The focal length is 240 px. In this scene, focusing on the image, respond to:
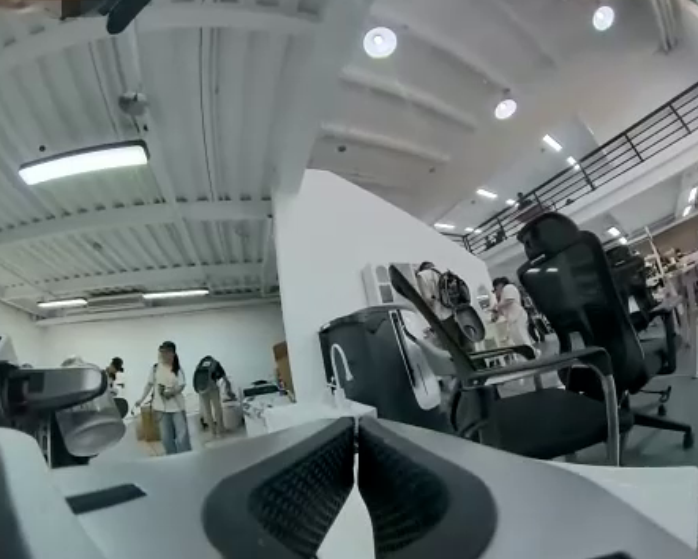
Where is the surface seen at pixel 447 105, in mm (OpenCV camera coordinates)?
(2384, -4406, 5063)

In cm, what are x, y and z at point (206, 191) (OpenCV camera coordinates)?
(-147.6, -93.1, 224.7)

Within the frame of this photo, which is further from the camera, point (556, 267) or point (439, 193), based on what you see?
point (439, 193)

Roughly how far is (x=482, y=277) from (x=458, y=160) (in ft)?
13.45

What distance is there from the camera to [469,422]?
0.46 metres

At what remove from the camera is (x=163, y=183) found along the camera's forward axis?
6.248 feet

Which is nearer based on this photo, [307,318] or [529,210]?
[307,318]

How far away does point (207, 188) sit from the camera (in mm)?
2211

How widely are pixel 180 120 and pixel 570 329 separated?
269.2 cm

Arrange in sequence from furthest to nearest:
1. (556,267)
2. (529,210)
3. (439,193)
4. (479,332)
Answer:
(439,193) → (529,210) → (479,332) → (556,267)

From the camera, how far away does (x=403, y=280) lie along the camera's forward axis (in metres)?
0.59

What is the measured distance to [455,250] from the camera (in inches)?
163.56

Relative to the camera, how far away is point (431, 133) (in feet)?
19.40

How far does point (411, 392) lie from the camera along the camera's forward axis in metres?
1.46

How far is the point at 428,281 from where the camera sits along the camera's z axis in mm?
2631

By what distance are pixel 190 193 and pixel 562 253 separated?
297.2 cm

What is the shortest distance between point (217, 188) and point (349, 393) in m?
2.31

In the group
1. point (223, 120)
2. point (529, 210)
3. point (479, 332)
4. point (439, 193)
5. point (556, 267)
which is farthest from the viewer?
point (439, 193)

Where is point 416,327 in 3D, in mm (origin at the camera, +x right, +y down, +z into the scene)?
(497, 352, 1695)

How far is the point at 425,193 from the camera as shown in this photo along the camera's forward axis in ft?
24.25

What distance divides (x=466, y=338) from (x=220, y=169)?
2.92 m

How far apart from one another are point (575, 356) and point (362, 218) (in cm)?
333.6

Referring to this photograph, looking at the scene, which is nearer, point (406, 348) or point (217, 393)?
point (406, 348)
